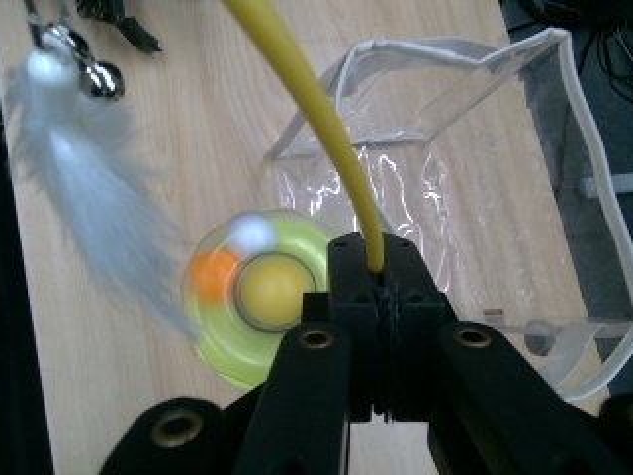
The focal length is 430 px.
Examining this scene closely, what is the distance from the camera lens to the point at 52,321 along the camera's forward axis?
37.1cm

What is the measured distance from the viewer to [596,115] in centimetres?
156.7

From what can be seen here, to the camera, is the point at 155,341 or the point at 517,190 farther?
the point at 517,190

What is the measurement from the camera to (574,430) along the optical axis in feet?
0.167

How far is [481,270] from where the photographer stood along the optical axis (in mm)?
502

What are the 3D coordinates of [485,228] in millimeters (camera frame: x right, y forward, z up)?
(206, 514, 11)

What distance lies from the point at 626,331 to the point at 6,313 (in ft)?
1.724

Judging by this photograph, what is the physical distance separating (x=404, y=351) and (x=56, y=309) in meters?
0.380

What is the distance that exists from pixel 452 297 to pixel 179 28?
0.413 meters

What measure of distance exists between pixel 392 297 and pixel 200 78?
42.4 centimetres

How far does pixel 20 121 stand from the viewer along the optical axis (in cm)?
38.9

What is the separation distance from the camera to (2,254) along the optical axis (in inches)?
16.67

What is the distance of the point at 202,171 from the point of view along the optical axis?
0.430m

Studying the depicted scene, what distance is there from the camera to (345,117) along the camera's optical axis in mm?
486

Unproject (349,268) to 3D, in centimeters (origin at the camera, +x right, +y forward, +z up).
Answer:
(0.7, 9.7, -0.7)

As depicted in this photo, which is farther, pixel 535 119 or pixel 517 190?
pixel 535 119

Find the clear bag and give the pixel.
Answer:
(548, 179)
